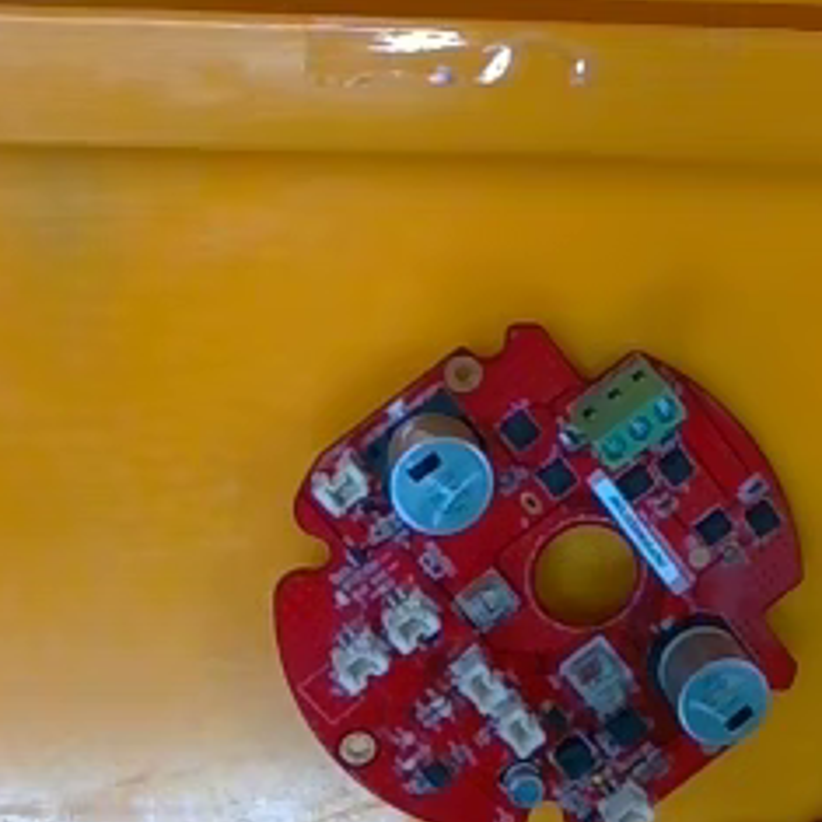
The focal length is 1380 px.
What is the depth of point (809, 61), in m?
0.154
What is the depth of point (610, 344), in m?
0.233
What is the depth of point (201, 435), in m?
0.234
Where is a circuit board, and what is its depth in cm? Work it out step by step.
Position in the image: (431, 648)
Endpoints: (343, 761), (733, 420)
Size in pixels = √((733 − 343)² + (761 − 420)²) = 518 px
True size ≈ 9.0 cm
Depth = focal length × true size ÷ size in pixels = 1380 × 9.0 ÷ 518 = 24.0 cm
